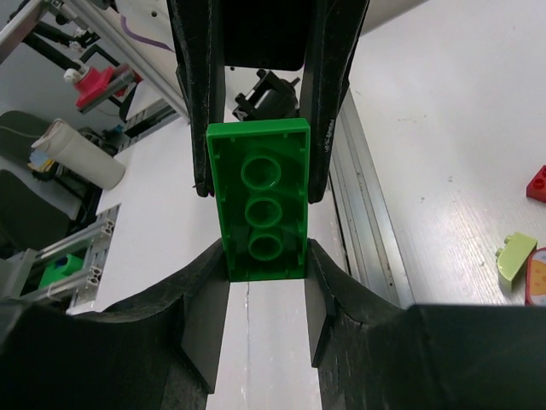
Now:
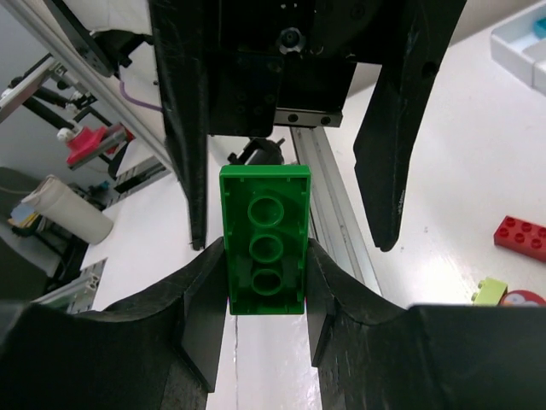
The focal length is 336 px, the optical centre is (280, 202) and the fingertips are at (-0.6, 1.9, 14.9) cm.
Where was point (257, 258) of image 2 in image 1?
[253, 224]
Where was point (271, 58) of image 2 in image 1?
out of view
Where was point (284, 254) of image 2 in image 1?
[283, 218]
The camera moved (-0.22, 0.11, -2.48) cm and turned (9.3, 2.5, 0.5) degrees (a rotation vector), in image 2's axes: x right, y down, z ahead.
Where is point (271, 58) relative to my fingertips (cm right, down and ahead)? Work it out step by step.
Match in image 1: out of view, so can't triangulate
Depth ~ 16.1 cm
Right of the camera = (x - centre x) * depth / focal length = (271 - 280) * 16.1 / 336 = -0.4 cm
Down from the camera = (y - centre y) * depth / focal length = (58 - 202) * 16.1 / 336 = -6.9 cm
From the fingertips = (right, down, depth) - fingertips = (-0.4, -6.9, 16.1) - (-0.6, 1.9, 14.9) = (0.2, -8.8, 1.2) cm
Between the fingers? no
